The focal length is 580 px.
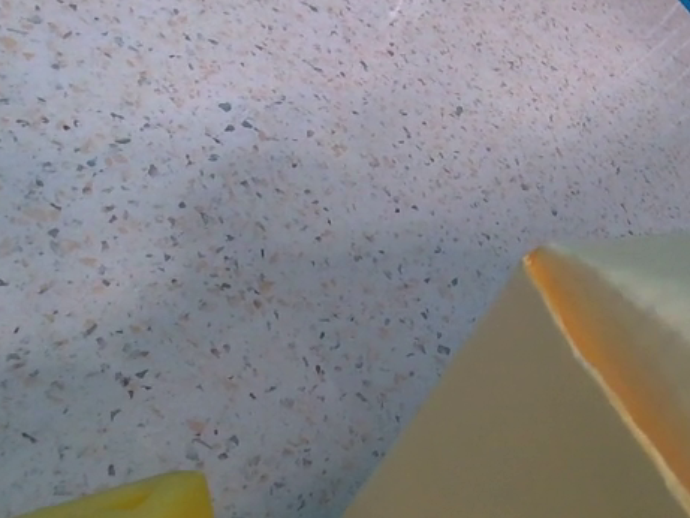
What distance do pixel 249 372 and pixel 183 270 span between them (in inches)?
1.28

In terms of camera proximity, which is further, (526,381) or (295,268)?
(295,268)

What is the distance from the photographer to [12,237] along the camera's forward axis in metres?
0.144

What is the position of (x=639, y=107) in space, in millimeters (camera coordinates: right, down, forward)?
(184, -95, 352)

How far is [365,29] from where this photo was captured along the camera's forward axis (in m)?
0.257

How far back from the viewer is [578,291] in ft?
0.216

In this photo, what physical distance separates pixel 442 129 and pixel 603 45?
0.664 ft

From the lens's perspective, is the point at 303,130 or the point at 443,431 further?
the point at 303,130

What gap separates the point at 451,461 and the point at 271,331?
0.284 feet

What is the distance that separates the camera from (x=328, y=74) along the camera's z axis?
229mm

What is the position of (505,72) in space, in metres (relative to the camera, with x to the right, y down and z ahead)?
(0.081, -0.094, 0.294)

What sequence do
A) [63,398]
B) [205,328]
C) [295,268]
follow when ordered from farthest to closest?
[295,268], [205,328], [63,398]

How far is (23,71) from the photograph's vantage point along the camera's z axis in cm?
17.0

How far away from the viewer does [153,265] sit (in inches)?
6.13

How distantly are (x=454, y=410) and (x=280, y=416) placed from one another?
0.253 feet

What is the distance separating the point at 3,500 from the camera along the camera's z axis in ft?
0.381

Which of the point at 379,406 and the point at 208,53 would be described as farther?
the point at 208,53

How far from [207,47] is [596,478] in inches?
7.51

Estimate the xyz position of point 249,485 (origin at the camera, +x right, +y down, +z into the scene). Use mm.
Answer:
(-22, 54, 137)

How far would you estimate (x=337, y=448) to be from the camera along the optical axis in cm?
15.1

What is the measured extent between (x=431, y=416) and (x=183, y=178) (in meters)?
0.116

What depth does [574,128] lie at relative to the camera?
29.8cm

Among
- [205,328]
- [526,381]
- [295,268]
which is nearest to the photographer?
[526,381]
